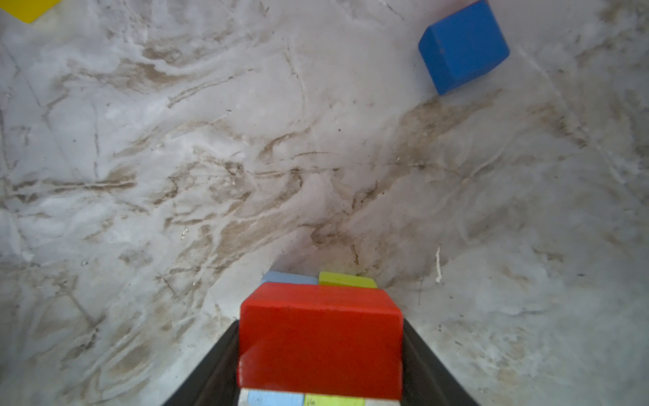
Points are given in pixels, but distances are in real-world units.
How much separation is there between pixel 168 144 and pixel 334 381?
141mm

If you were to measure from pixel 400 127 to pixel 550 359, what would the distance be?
141 mm

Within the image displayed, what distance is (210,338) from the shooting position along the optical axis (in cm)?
13.2

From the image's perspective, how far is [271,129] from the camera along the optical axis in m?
0.130

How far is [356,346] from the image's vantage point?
0.263 ft

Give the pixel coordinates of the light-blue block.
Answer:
(287,277)

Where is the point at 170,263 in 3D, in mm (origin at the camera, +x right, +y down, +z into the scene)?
(-88, 34, 133)

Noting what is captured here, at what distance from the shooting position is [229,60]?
132 millimetres

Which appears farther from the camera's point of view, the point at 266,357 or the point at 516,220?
the point at 516,220

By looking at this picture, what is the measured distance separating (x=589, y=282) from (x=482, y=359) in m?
0.068

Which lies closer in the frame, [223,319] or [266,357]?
[266,357]

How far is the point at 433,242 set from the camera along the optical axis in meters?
0.125

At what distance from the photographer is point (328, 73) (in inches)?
5.06

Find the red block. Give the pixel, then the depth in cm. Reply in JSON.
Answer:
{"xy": [319, 309], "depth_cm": 8.2}

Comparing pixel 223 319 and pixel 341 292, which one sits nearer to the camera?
pixel 341 292

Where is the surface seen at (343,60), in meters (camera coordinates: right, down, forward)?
(0.013, -0.074, 0.128)

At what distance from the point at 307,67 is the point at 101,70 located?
124 millimetres

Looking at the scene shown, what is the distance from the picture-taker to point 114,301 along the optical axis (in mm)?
135

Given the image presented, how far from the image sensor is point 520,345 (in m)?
0.122
